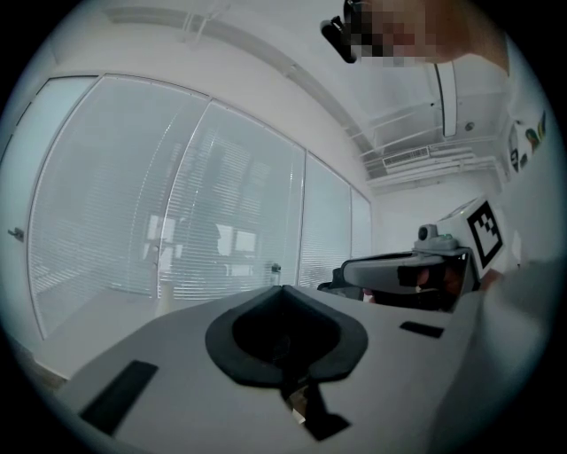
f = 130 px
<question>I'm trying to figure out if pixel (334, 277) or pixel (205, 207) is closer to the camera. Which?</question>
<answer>pixel (205, 207)</answer>
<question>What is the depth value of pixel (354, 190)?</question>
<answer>2.2 m</answer>
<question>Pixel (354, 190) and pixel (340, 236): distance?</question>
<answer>1.0 m</answer>
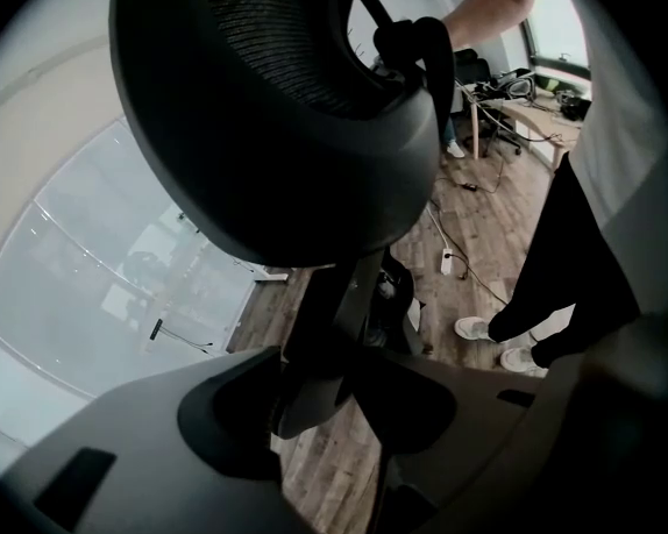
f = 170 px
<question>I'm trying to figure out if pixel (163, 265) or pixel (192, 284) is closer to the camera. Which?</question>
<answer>pixel (163, 265)</answer>
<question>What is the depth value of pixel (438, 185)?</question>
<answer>1.5 m</answer>
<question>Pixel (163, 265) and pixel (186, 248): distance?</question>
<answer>0.3 m</answer>
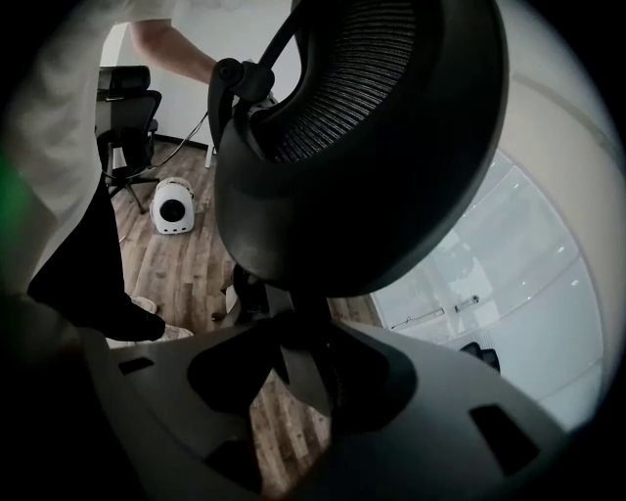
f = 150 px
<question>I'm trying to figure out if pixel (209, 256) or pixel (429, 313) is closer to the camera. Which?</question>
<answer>pixel (209, 256)</answer>
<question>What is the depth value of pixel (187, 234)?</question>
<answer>1.0 m</answer>
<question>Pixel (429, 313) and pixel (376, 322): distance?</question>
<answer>0.7 m</answer>
